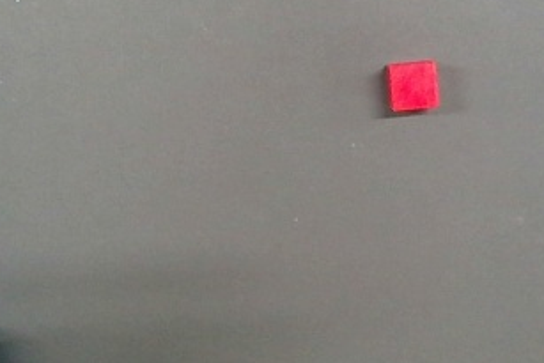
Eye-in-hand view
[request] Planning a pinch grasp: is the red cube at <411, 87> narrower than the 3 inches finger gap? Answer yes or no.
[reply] Yes.
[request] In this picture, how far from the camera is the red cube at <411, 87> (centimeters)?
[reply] 54.7 centimeters.
